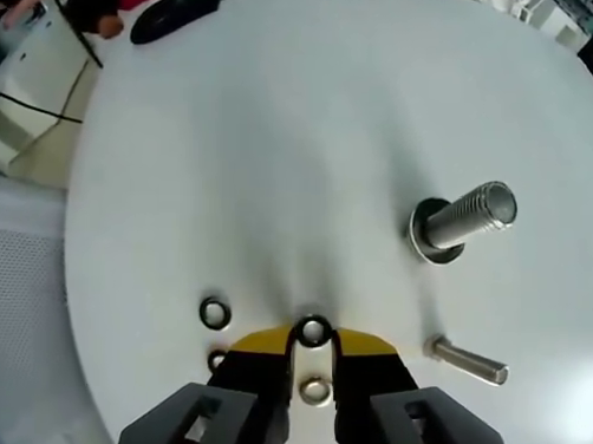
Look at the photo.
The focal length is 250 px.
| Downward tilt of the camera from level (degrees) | 76 |
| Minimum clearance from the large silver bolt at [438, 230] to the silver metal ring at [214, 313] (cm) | 9.7 |
